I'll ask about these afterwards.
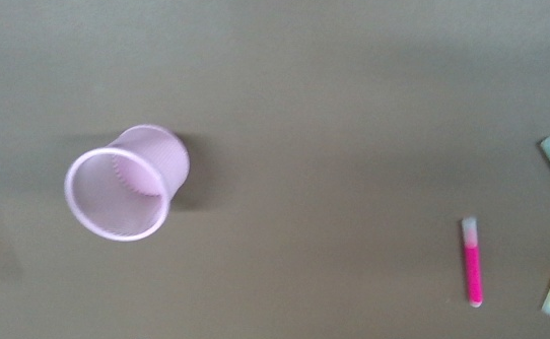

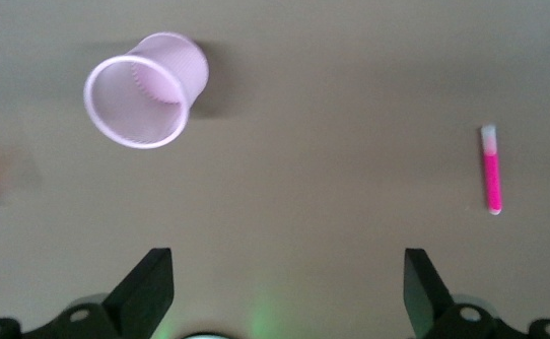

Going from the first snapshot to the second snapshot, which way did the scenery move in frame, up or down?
up
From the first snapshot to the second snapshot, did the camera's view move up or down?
down
